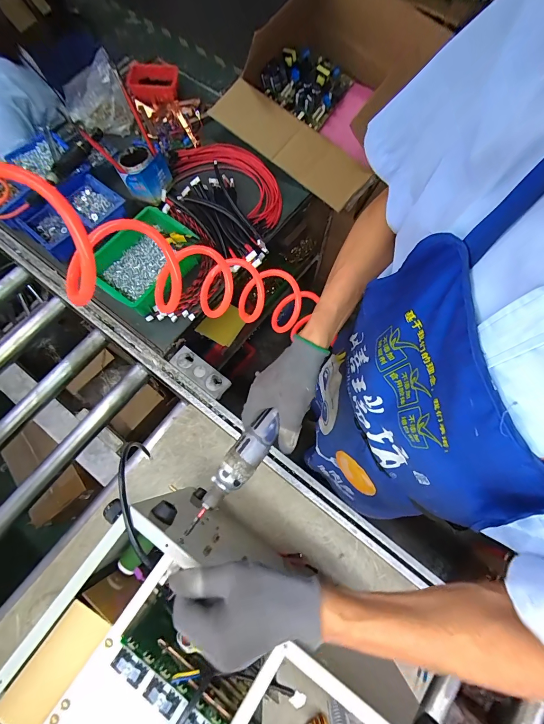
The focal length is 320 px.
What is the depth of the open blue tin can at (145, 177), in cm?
86.5
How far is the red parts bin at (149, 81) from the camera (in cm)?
101.7
